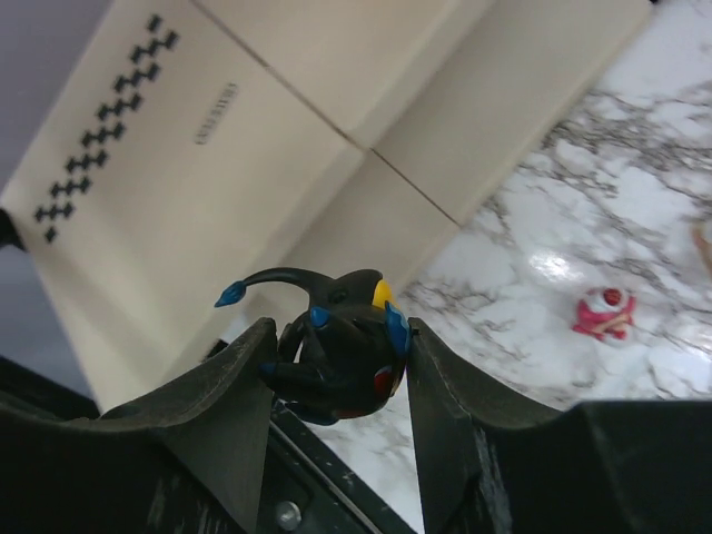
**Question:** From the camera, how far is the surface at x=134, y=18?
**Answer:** Somewhere near 313 millimeters.

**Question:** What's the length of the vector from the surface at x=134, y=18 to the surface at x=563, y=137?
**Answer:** Around 359 millimeters.

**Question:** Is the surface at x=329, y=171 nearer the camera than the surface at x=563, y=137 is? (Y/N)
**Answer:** Y

